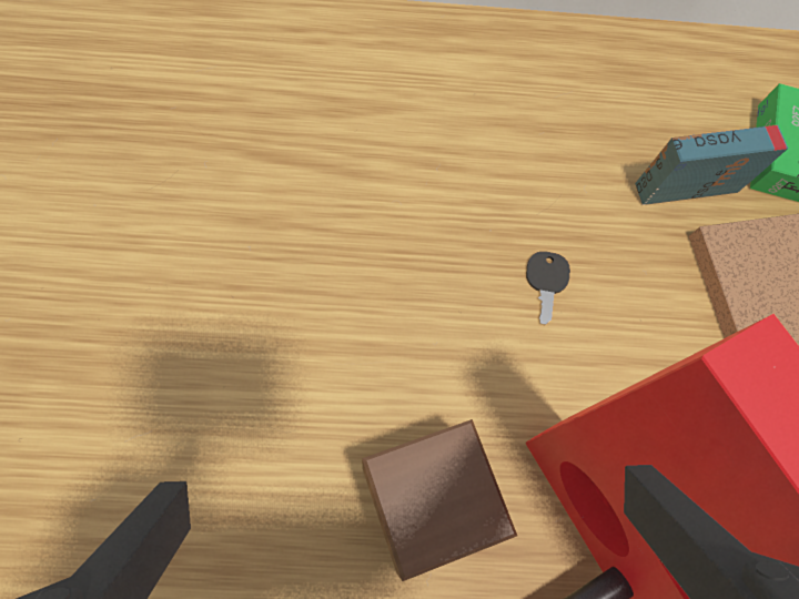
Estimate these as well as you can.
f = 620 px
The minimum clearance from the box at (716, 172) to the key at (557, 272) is 58 millimeters.
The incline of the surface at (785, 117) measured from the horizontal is 0°.
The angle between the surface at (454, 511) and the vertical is 90°.
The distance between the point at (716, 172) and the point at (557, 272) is 96 millimeters.
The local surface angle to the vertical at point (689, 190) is 0°.
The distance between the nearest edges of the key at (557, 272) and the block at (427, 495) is 71 millimeters.
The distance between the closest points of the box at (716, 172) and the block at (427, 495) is 166 millimeters.
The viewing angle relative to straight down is 20°.
